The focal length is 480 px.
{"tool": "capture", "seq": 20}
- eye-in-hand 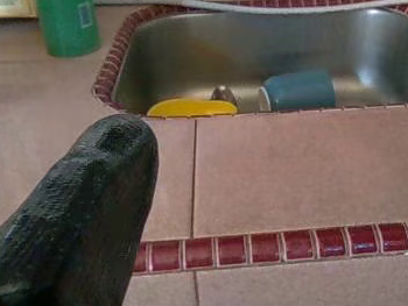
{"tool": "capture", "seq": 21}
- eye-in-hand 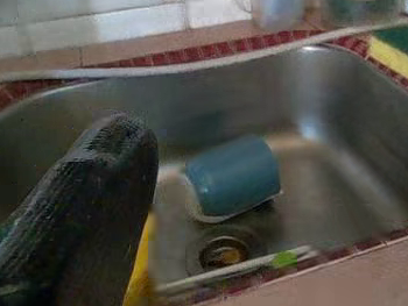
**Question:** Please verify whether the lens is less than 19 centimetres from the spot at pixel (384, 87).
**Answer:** No.

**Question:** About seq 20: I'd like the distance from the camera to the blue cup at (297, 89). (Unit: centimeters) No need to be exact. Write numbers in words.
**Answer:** Sixty-three centimetres.

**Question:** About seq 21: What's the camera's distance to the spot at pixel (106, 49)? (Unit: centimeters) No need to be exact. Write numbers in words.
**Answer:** Fifty-six centimetres.

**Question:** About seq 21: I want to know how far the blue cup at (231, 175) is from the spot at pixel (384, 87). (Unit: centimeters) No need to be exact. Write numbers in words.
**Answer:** Eighteen centimetres.

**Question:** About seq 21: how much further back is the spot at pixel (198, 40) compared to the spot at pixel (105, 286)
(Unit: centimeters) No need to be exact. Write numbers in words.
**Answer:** Forty-nine centimetres.

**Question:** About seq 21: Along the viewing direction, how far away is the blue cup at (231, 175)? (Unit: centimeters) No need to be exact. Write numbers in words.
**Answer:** Forty-nine centimetres.

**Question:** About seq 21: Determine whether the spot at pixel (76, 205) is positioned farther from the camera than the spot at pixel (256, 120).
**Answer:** No.

